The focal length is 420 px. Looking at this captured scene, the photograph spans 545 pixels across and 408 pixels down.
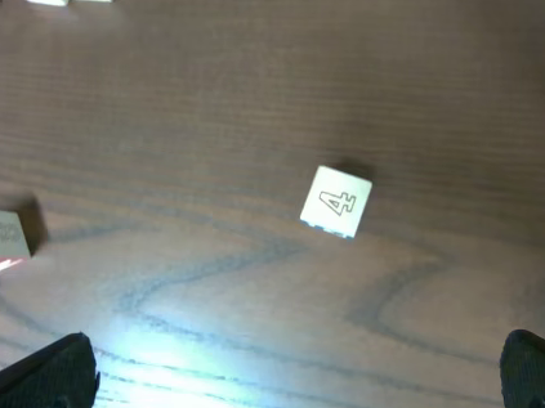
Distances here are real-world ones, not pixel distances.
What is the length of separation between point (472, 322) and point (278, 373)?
0.112 meters

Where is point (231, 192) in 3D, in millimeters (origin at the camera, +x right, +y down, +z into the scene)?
(-24, -7, 253)

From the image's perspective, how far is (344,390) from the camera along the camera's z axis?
9.07 inches

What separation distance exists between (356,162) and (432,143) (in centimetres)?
4.6

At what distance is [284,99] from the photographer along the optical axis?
0.256m

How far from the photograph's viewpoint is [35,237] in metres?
0.266

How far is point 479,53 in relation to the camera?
244 millimetres

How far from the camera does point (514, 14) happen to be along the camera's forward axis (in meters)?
0.244

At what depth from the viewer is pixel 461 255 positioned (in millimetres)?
231

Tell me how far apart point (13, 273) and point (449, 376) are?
10.51 inches

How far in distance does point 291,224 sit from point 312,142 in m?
0.051

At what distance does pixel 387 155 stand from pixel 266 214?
79 millimetres

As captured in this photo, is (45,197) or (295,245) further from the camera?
(45,197)

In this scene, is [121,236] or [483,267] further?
[121,236]

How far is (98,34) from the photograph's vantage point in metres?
0.278

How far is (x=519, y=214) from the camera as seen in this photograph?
230 millimetres

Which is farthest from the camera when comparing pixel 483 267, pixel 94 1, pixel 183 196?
pixel 94 1

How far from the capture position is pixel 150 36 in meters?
0.273

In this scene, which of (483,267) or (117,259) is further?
(117,259)

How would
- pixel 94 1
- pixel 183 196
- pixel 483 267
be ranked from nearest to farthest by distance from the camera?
pixel 483 267, pixel 183 196, pixel 94 1

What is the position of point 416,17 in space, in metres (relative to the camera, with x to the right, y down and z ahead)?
(0.088, -0.114, 0.252)

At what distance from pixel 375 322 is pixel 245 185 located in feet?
0.359

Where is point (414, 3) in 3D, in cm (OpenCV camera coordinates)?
(8.7, -12.3, 25.3)
